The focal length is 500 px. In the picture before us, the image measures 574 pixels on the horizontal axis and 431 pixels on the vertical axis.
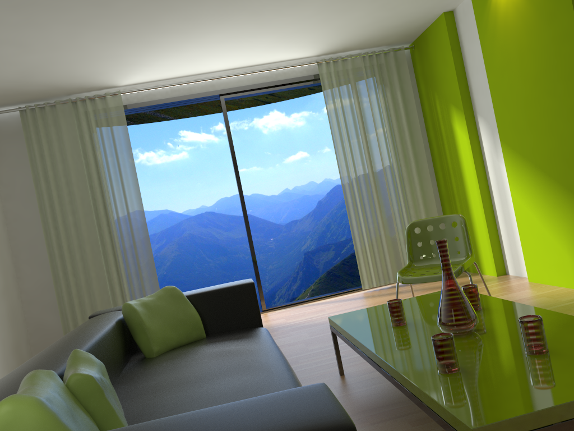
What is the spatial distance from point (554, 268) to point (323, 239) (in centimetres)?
778

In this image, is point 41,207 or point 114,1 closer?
point 114,1

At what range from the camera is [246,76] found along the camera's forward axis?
5477mm

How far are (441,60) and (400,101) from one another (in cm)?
66

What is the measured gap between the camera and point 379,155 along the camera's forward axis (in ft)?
18.1

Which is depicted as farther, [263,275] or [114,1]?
[263,275]

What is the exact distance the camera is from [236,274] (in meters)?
11.5

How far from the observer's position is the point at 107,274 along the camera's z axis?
511 centimetres

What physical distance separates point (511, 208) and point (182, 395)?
3.70m

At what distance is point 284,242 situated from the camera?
1169cm

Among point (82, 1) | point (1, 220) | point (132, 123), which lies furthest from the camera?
point (132, 123)

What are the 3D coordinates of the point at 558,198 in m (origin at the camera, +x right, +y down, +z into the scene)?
(2.06, -0.13, 3.78)

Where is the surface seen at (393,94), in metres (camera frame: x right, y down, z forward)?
(1.20, -1.36, 5.59)

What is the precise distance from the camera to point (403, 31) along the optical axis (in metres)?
5.20

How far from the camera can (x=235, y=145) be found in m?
11.6

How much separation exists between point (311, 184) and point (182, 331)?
29.7 feet

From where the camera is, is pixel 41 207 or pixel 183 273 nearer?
pixel 41 207

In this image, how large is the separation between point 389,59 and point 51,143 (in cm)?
374

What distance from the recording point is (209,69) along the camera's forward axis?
5.18 meters

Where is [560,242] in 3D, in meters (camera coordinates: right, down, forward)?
(2.12, 0.21, 3.85)

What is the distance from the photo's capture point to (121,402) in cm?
201

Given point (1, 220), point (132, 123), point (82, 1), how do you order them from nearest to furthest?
point (82, 1)
point (1, 220)
point (132, 123)

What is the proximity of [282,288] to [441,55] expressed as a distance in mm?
7593
